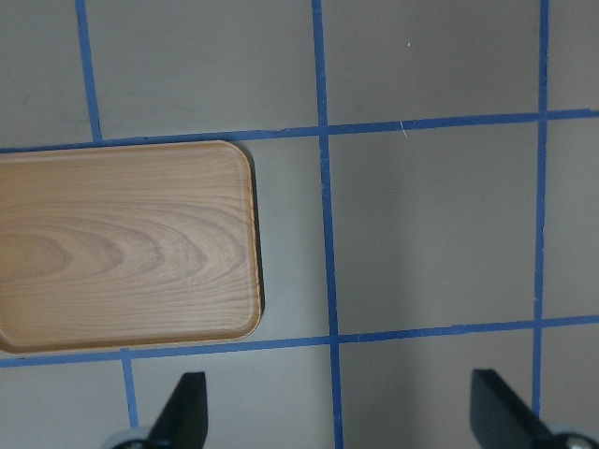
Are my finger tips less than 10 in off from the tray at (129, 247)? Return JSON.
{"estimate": false}
